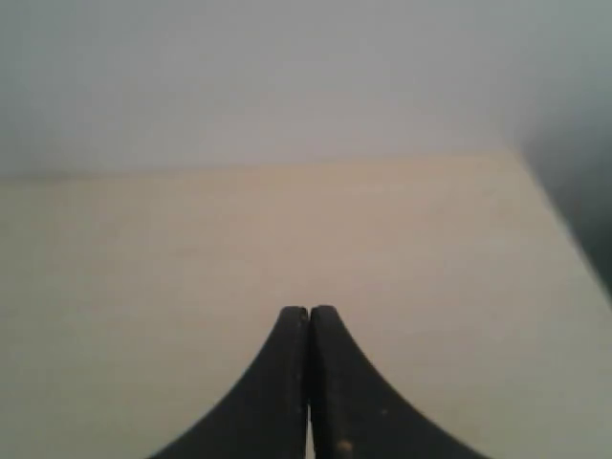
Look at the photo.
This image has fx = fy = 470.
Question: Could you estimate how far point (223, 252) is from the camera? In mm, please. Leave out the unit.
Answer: 568

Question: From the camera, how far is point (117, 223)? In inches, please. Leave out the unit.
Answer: 23.3

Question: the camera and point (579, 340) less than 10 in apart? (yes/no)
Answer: No.

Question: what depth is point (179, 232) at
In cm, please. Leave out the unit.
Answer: 58.5

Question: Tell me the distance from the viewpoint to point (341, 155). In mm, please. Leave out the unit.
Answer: 642

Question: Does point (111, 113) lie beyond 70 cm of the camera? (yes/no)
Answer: No.

